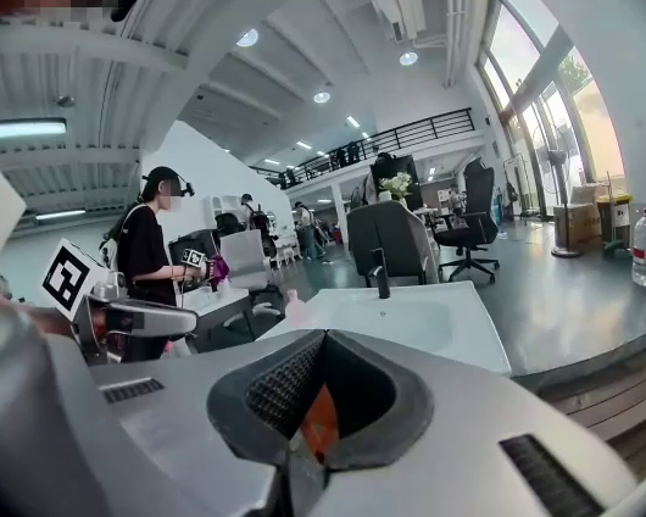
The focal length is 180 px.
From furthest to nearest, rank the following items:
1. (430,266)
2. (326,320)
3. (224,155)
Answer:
(224,155) > (430,266) > (326,320)

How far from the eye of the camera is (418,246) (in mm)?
893

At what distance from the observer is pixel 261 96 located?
5.272m

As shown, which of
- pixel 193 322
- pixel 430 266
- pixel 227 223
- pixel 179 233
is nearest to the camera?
pixel 193 322

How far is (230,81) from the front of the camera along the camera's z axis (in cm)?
404.7

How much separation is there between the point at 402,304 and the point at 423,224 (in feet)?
1.782

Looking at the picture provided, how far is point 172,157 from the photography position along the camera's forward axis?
2514mm

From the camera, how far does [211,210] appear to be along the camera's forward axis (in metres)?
3.246

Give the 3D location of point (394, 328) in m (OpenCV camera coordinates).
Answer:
(0.189, 0.190, 0.463)

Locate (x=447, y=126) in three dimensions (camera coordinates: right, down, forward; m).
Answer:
(3.977, -4.089, 4.235)

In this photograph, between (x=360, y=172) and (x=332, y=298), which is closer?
(x=332, y=298)

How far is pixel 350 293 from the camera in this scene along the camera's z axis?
75.5 centimetres

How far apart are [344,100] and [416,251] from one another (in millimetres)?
7450

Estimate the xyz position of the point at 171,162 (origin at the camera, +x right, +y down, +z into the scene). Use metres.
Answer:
(-2.758, -1.650, 2.490)

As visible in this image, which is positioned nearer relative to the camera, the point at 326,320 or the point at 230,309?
the point at 326,320

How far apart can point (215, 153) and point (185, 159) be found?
877 mm

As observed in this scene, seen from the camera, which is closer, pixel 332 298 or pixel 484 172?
pixel 332 298

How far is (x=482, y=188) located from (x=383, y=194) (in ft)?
3.606

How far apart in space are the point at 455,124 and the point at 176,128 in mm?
7504

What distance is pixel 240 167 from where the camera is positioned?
4.158m

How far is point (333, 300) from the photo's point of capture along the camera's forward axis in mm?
730

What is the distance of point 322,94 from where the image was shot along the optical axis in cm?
449.2

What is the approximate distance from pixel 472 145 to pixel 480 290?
18.125 ft
